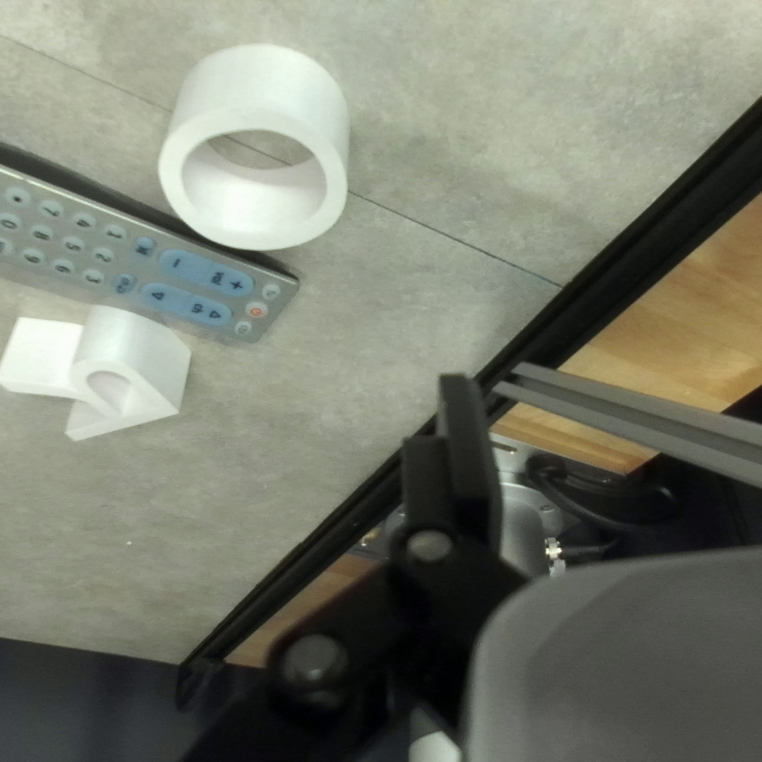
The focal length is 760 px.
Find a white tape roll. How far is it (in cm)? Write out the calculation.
Location: (255, 88)
Opposite edges: (249, 249), (258, 44)
Apparent span = √((258 − 249)² + (249 − 44)²) = 205 px
Real span ≈ 7.2 cm
Depth = focal length × real span ÷ apparent span = 760 × 7.2 ÷ 205 = 26.7 cm
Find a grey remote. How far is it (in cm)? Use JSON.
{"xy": [1, 204], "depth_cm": 29.1}
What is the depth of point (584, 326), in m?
0.367
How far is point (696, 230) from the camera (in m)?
0.322
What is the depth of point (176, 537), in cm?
56.8
